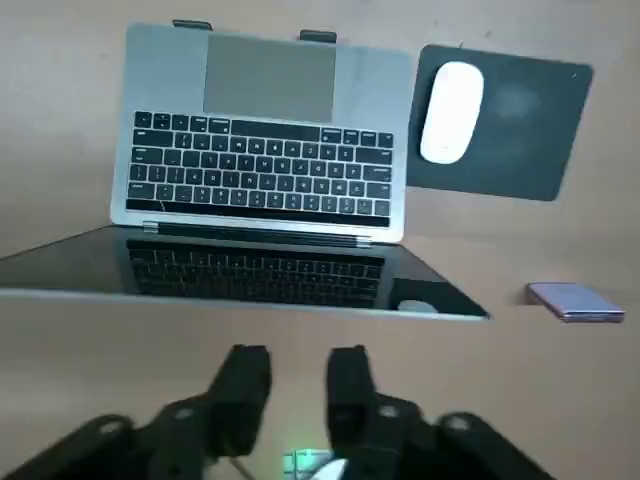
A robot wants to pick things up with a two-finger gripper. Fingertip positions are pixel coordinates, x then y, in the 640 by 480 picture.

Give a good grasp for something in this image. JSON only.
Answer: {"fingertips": [[414, 109], [479, 120]]}

